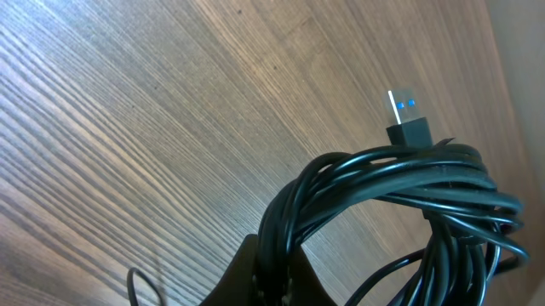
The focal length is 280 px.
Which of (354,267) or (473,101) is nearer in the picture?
(354,267)

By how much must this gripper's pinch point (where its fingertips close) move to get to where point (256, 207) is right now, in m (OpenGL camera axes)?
(-0.018, -0.028, -0.221)

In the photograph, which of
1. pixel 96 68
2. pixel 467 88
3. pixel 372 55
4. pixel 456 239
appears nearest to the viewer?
pixel 456 239

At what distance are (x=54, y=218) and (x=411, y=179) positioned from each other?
0.899 ft

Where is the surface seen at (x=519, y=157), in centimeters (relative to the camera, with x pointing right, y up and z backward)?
(51.5, -0.8, -57.0)

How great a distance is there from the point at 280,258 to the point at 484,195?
7.2cm

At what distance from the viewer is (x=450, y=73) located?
0.424 metres

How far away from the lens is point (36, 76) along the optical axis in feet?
0.687

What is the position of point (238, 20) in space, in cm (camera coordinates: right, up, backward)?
(-3.4, 13.1, -26.9)

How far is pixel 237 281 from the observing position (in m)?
0.063

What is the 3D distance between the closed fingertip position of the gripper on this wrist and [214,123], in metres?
0.201

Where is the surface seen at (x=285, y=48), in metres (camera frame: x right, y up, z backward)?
(0.013, 0.114, -0.296)

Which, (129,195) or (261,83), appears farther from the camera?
(261,83)

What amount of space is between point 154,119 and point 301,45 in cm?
17.3

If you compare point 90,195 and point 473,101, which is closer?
point 90,195

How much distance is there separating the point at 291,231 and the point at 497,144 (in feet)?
2.008

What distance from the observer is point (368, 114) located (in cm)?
36.4

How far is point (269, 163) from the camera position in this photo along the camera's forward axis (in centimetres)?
31.2

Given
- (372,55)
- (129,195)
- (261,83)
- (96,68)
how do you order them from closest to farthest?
1. (96,68)
2. (129,195)
3. (261,83)
4. (372,55)

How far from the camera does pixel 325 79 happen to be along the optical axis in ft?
1.068

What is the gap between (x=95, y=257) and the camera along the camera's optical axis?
0.251 metres

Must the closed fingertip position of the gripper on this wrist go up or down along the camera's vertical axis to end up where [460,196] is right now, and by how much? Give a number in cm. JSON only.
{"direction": "up", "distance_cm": 1.9}

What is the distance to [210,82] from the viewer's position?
268mm

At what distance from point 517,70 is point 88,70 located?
0.641 meters

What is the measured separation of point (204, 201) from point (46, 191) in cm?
13.3

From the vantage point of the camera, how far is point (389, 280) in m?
0.454

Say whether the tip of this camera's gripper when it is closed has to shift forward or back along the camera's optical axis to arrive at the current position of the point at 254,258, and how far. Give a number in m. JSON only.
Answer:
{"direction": "back", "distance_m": 0.018}
